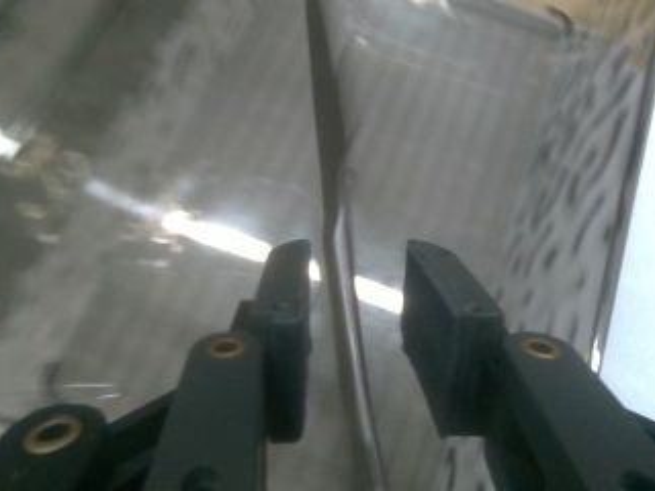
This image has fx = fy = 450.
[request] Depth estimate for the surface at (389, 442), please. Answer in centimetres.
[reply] 17 cm
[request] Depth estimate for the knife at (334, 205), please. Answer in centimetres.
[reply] 19 cm
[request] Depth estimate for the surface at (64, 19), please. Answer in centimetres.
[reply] 21 cm
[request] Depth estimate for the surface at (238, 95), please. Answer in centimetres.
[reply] 20 cm
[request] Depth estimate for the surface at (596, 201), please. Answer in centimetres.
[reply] 13 cm
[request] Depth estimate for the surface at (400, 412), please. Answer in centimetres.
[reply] 17 cm
